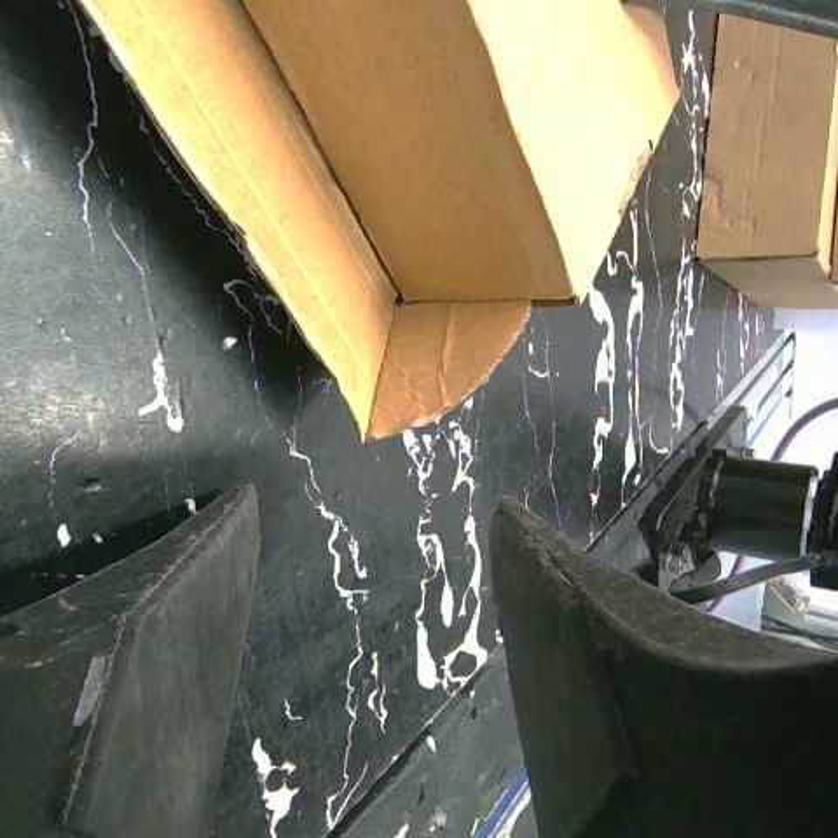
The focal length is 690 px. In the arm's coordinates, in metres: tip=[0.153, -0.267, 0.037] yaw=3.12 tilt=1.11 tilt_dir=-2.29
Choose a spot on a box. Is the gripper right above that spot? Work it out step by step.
Box: pixel (423, 164)
Spot straight below the gripper: (292, 495)
Gap right in the image ≈ 0.007 m
Gap up in the image ≈ 0.073 m
Image right, in the arm's axes = (cos(yaw), sin(yaw)) = (cos(3.12), sin(3.12)) = (-1.000, 0.022)
Image up, in the arm's axes = (-sin(yaw), cos(yaw)) = (-0.022, -1.000)
Move = gap right * image right + gap up * image up = 0.007 * (-1.000, 0.022) + 0.073 * (-0.022, -1.000) = (-0.009, -0.073) m
Goal = tip + move = (0.153, -0.267) + (-0.009, -0.073) = (0.144, -0.340) m
Length of the move = sqrt((-0.009)^2 + (-0.073)^2) = 0.074 m
Lined up (within 0.02 m)? 0.074 >= 0.02, so no
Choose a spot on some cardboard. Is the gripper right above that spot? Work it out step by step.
Cardboard: pixel (777, 117)
Spot straight below the gripper: (292, 495)
Gap right in the image ≈ 0.328 m
Gap up in the image ≈ 0.161 m
Image right, in the arm's axes = (cos(yaw), sin(yaw)) = (cos(3.12), sin(3.12)) = (-1.000, 0.022)
Image up, in the arm's axes = (-sin(yaw), cos(yaw)) = (-0.022, -1.000)
Move = gap right * image right + gap up * image up = 0.328 * (-1.000, 0.022) + 0.161 * (-0.022, -1.000) = (-0.332, -0.154) m
Goal = tip + move = (0.153, -0.267) + (-0.332, -0.154) = (-0.179, -0.421) m
Length of the move = sqrt((-0.332)^2 + (-0.154)^2) = 0.366 m
Lined up (within 0.02 m)? 0.366 >= 0.02, so no
